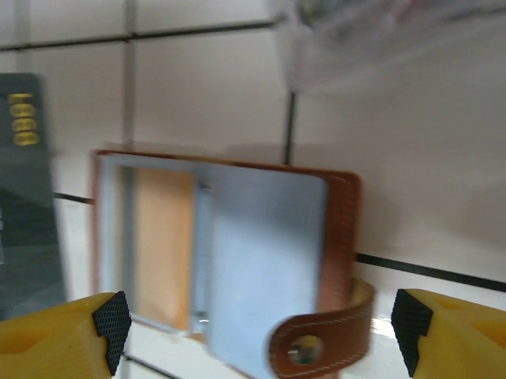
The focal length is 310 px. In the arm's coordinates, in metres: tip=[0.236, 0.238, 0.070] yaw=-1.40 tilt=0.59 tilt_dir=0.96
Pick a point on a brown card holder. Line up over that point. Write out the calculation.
Brown card holder: pixel (269, 260)
Where the gripper would land: (301, 269)
Offset right in the picture ≈ -0.015 m
Offset up in the picture ≈ 0.002 m
Picture right, in the arm's axes = (cos(yaw), sin(yaw)) = (cos(-1.40), sin(-1.40)) = (0.170, -0.985)
Picture up, in the arm's axes = (-sin(yaw), cos(yaw)) = (0.985, 0.170)
Move = offset right × picture right + offset up × picture up = -0.015 × (0.170, -0.985) + 0.002 × (0.985, 0.170) = (-0.001, 0.015) m
New position = tip + move = (0.236, 0.238) + (-0.001, 0.015) = (0.235, 0.253) m
Length of the move = √((-0.001)² + 0.015²) = 0.015 m
Lined up before the move (within 0.02 m)? 0.015 < 0.02, so yes
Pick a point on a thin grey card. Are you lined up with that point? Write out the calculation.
Thin grey card: pixel (24, 213)
Where the gripper would land: (301, 269)
Offset right in the picture ≈ -0.213 m
Offset up in the picture ≈ 0.016 m
Picture right, in the arm's axes = (cos(yaw), sin(yaw)) = (cos(-1.40), sin(-1.40)) = (0.170, -0.985)
Picture up, in the arm's axes = (-sin(yaw), cos(yaw)) = (0.985, 0.170)
Move = offset right × picture right + offset up × picture up = -0.213 × (0.170, -0.985) + 0.016 × (0.985, 0.170) = (-0.020, 0.213) m
New position = tip + move = (0.236, 0.238) + (-0.020, 0.213) = (0.216, 0.451) m
Length of the move = √((-0.020)² + 0.213²) = 0.214 m
Lined up (within 0.02 m)? 0.214 ≥ 0.02, so no
